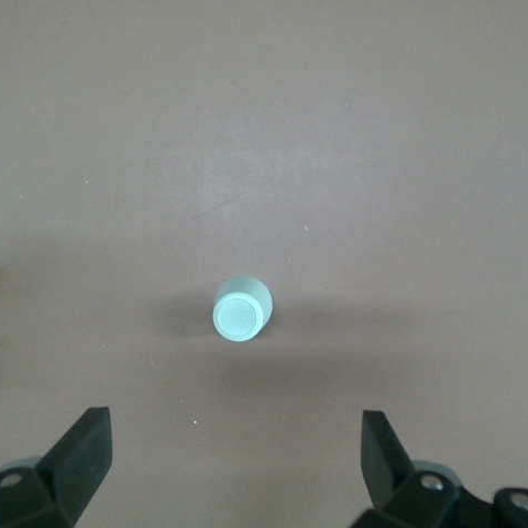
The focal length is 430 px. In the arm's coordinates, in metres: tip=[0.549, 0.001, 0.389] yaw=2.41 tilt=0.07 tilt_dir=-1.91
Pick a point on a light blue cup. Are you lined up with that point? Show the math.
Light blue cup: at (242, 308)
Spot straight below the gripper: (264, 300)
Error right in the picture ≈ -0.024 m
Error up in the picture ≈ -0.004 m
Picture right, in the arm's axes = (cos(yaw), sin(yaw)) = (cos(2.41), sin(2.41)) = (-0.744, 0.668)
Picture up, in the arm's axes = (-sin(yaw), cos(yaw)) = (-0.668, -0.744)
Move = error right * picture right + error up * picture up = -0.024 * (-0.744, 0.668) + (-0.004) * (-0.668, -0.744) = (0.021, -0.013) m
Goal = tip + move = (0.549, 0.001) + (0.021, -0.013) = (0.570, -0.012) m
Distance to move = sqrt(0.021^2 + (-0.013)^2) = 0.025 m
Lined up (within 0.02 m)? 0.025 >= 0.02, so no
